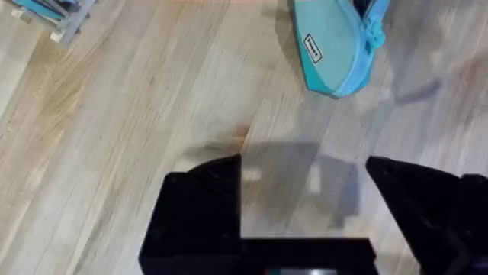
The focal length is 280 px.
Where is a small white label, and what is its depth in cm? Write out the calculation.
Location: (314, 52)
Opposite edges: (306, 36), (318, 60)
Size in the image = sqrt((318 - 306)**2 + (60 - 36)**2) = 27 px
True size ~ 3.2 cm
Depth = focal length * true size / size in the image = 280 * 3.2 / 27 = 33.2 cm
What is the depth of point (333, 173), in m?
0.35
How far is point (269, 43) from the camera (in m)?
0.37
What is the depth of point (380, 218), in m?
0.34
